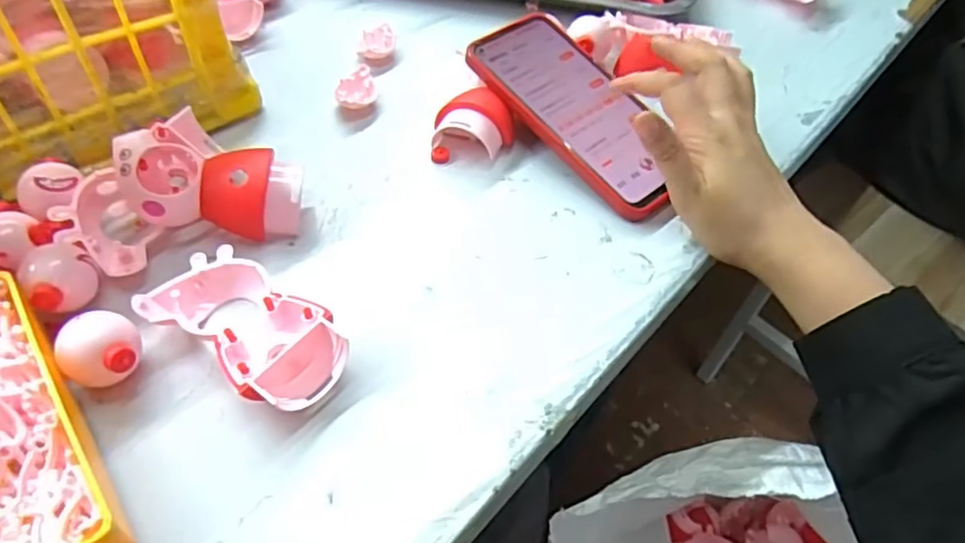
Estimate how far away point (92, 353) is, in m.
0.284
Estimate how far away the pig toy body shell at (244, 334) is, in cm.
31.7
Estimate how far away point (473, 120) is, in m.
0.410
